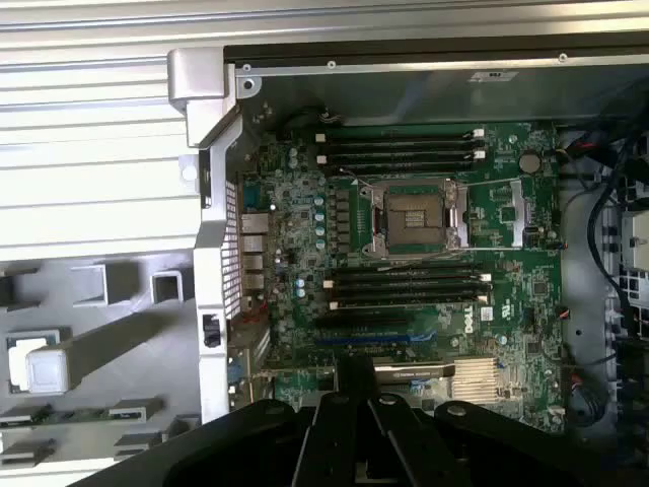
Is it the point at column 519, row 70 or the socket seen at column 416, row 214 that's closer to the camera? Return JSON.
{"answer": "point at column 519, row 70"}
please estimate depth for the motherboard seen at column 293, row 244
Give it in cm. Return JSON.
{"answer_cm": 38.9}
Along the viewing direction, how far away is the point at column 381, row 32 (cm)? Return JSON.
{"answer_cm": 41.1}
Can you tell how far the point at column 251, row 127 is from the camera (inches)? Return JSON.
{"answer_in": 11.3}
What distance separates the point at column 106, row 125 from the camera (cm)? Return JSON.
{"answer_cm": 40.2}
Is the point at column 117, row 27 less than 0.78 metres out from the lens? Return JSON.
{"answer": true}
